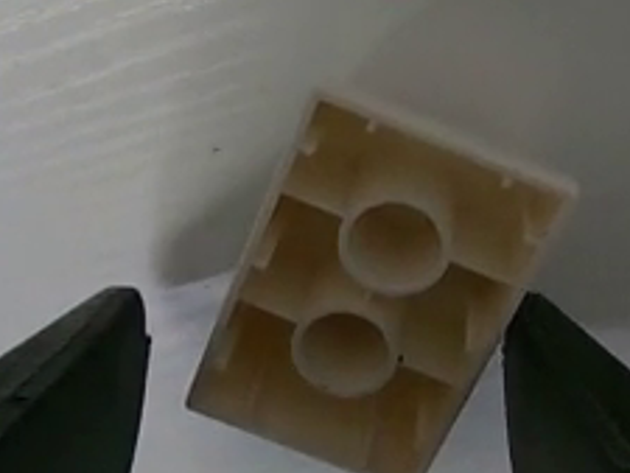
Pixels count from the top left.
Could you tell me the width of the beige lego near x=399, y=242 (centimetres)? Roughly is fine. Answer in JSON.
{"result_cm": 3}

